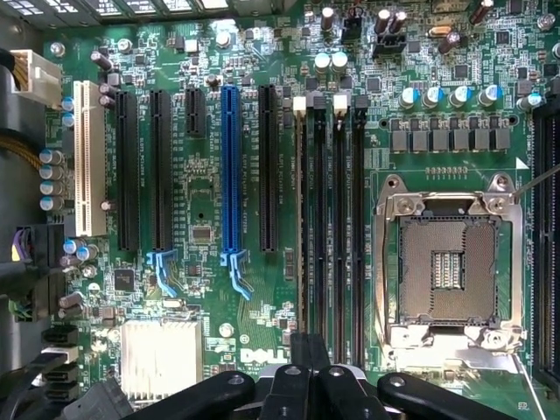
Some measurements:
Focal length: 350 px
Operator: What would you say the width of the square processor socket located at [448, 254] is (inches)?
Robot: 1.9 inches
